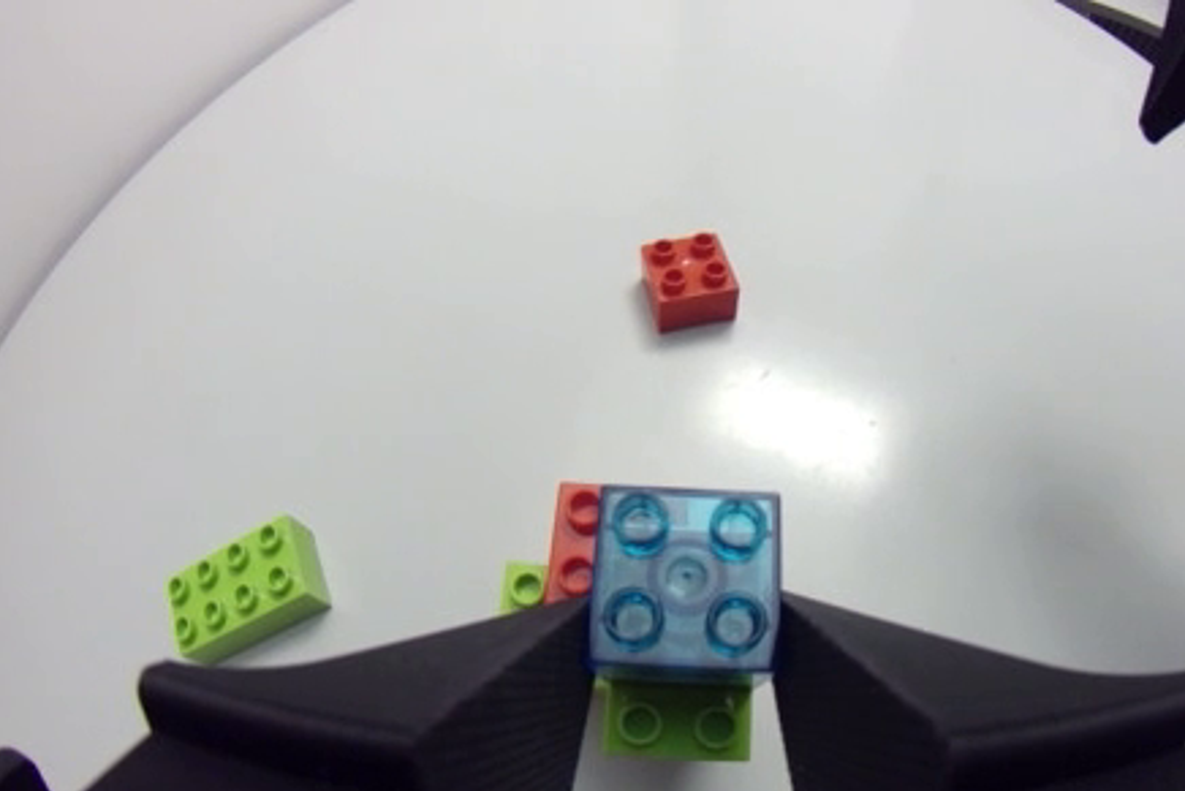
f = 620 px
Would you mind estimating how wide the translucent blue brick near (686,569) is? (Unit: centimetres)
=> 3.0 cm
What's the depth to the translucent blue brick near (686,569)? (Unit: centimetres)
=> 9.8 cm
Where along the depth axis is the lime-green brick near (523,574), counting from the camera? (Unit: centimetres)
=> 15.2 cm
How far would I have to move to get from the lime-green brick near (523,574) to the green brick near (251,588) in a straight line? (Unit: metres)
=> 0.104 m
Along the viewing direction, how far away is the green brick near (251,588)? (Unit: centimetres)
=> 16.6 cm
